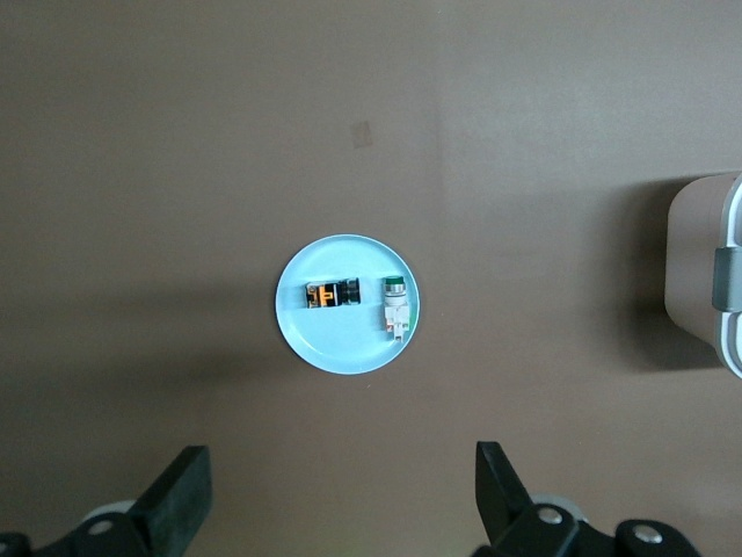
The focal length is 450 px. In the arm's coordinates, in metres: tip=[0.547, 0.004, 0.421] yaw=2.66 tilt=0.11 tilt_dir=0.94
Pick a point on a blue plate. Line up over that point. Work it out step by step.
Blue plate: pixel (343, 339)
Going straight down, the gripper lands at: (372, 266)
Gap right in the picture ≈ -0.040 m
Gap up in the picture ≈ -0.098 m
Picture right, in the arm's axes = (cos(yaw), sin(yaw)) = (cos(2.66), sin(2.66)) = (-0.886, 0.463)
Picture up, in the arm's axes = (-sin(yaw), cos(yaw)) = (-0.463, -0.886)
Move = gap right × picture right + gap up × picture up = -0.040 × (-0.886, 0.463) + (-0.098) × (-0.463, -0.886) = (0.081, 0.068) m
Goal = tip + move = (0.547, 0.004) + (0.081, 0.068) = (0.628, 0.072) m
Distance to move = √(0.081² + 0.068²) = 0.106 m
Lined up already (within 0.02 m)? 0.106 ≥ 0.02, so no
